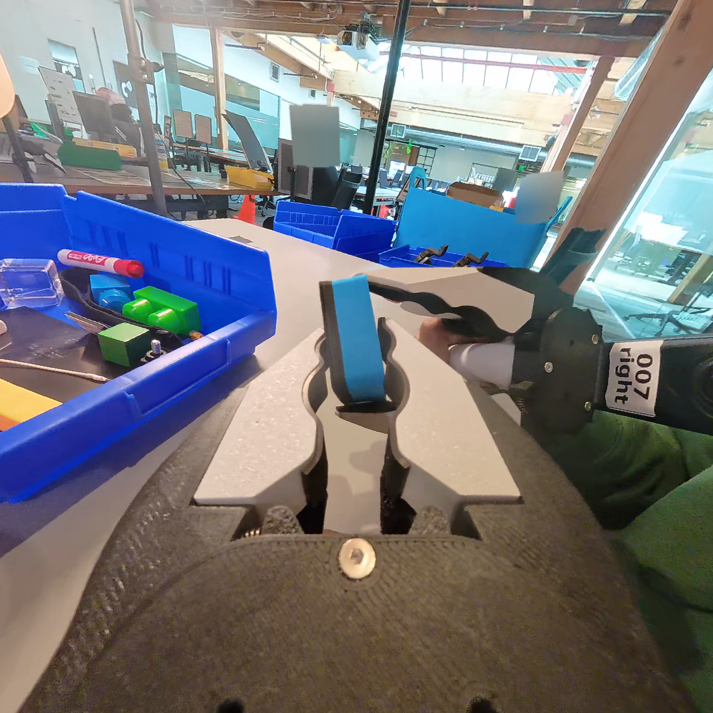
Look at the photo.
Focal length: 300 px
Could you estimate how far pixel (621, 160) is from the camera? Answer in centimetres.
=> Maybe 120.7 centimetres.
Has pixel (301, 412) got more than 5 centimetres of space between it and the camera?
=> yes
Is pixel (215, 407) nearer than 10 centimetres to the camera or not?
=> no
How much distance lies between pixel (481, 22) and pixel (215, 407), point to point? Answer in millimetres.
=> Approximately 6609 millimetres.
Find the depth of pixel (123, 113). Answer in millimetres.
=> It's about 2823 millimetres away.
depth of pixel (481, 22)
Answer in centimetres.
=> About 430.6 centimetres.
